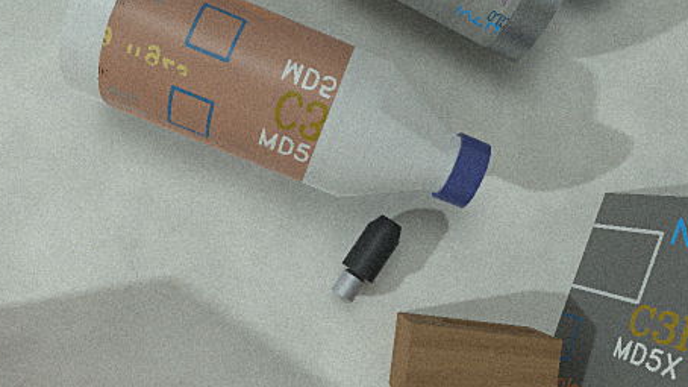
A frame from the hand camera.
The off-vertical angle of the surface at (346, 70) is 63°.
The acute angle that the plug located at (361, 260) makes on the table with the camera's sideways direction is 56°.
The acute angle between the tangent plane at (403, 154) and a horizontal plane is 32°.
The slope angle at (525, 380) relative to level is 0°.
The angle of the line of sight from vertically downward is 6°.
